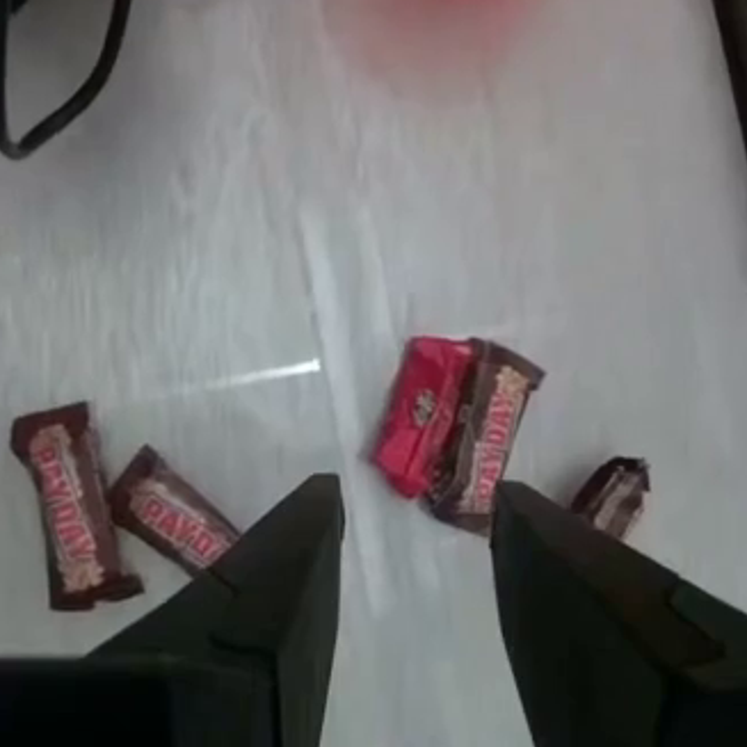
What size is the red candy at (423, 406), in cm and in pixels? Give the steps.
True size ≈ 8.0 cm
Endpoints: (398, 489), (444, 338)
Size in pixels = √((444 - 398)² + (489 - 338)²) = 158 px
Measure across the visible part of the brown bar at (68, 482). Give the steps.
True size ≈ 9.1 cm
Endpoints: (50, 410), (97, 598)
Size in pixels = √((97 - 50)² + (598 - 410)²) = 194 px
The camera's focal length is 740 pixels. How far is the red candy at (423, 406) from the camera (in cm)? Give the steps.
Distance = focal length · true size / size in pixels = 740 · 8.0 / 158 = 37.5 cm
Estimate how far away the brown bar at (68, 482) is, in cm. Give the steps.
Distance = focal length · true size / size in pixels = 740 · 9.1 / 194 = 34.7 cm
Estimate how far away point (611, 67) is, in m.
0.424
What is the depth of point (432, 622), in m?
0.383
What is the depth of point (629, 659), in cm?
6.4
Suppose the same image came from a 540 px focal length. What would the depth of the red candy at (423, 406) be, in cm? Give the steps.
Distance = focal length · true size / size in pixels = 540 · 8.0 / 158 = 27.3 cm
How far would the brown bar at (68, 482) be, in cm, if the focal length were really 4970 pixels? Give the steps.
Distance = focal length · true size / size in pixels = 4970 · 9.1 / 194 = 233.1 cm
